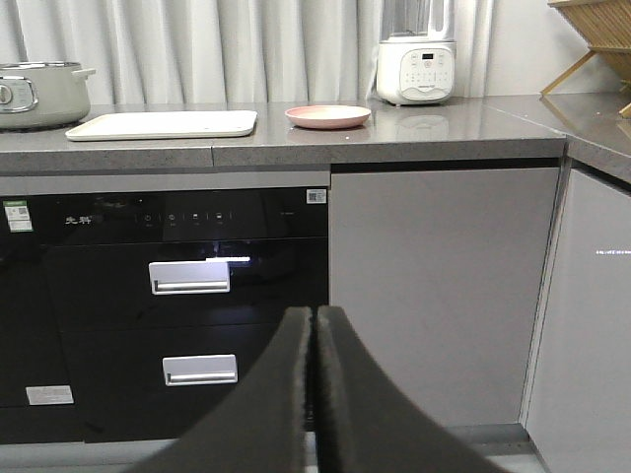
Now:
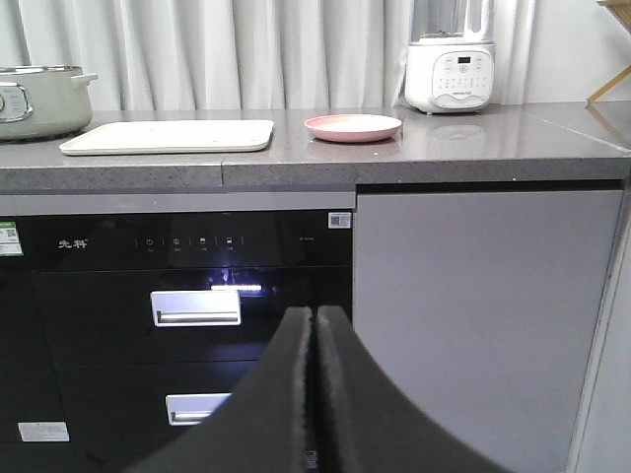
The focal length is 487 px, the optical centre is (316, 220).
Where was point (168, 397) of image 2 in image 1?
[164, 360]
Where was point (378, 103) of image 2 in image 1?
[353, 97]
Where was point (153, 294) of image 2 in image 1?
[151, 265]
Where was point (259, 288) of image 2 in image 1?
[248, 259]
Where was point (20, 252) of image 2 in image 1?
[30, 228]
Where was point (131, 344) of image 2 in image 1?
[131, 311]
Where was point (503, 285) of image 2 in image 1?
[459, 252]
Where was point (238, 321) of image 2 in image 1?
[227, 289]
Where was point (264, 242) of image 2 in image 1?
[250, 217]
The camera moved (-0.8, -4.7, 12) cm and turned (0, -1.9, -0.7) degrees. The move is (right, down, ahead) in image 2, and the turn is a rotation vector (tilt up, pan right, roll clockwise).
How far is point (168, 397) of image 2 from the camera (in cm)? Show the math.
Match in image 1: (164, 360)
Lens distortion: small
Without the rotation = (164, 360) rotated by (0, 1.9, 0.7) degrees = (180, 357)
Disparity in y = 357 - 397 = -40 px
Pixels from centre = 357 - 220 = 137 px
Depth = (focal length × move down - pixels from centre × move ahead) / disparity = (487 × (-4.7) - 137 × 12) / (-40) = (-2288.9 - 1644) / (-40) = -3932.9 / (-40) = 98.3 cm
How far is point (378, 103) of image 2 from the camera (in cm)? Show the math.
Match in image 1: (353, 97)
Lens distortion: small
Without the rotation = (353, 97) rotated by (0, 1.9, 0.7) degrees = (371, 97)
Disparity in x = 371 - 378 = -7 px, too small to triangulate
Estimated depth ≈ 140.5 cm
